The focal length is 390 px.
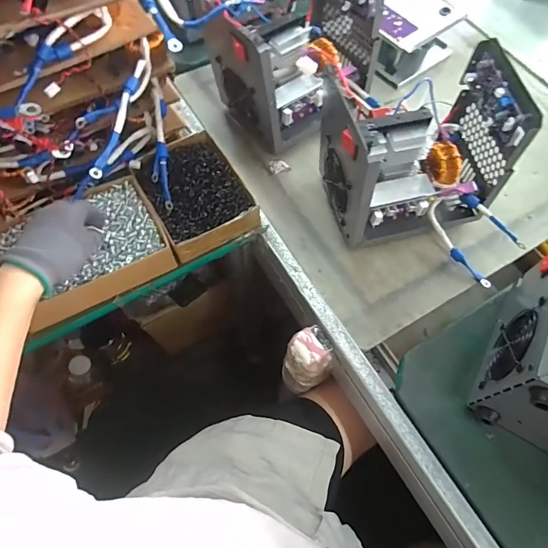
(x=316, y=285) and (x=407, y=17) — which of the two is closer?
(x=316, y=285)

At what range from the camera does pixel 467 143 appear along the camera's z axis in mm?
564

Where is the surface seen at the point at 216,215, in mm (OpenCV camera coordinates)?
(-81, -81, 568)

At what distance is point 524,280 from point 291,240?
12.42 inches

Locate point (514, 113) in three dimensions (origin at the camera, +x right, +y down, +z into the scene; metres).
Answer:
(0.270, -0.178, 0.437)

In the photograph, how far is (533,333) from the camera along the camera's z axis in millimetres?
377

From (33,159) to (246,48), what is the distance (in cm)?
30.2

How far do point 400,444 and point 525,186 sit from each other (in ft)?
1.513

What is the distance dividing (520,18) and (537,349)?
2.727 feet

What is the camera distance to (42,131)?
0.525m

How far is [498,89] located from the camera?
45.9cm

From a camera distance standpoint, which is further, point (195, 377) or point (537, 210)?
point (195, 377)

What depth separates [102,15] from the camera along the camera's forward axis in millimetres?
467

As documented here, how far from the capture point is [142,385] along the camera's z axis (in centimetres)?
112.6

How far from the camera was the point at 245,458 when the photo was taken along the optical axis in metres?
0.542

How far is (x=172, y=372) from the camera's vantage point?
45.02 inches

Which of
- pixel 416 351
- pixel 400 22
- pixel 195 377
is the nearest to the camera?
pixel 416 351

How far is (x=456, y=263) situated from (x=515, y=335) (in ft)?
0.559

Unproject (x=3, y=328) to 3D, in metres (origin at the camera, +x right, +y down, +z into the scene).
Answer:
(-0.267, 0.056, 0.393)

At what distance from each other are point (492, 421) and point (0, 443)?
50.6cm

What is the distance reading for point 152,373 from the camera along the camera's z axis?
3.720ft

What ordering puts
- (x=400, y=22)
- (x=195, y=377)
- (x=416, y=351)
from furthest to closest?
(x=195, y=377) > (x=400, y=22) > (x=416, y=351)

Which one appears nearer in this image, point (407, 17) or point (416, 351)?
point (416, 351)
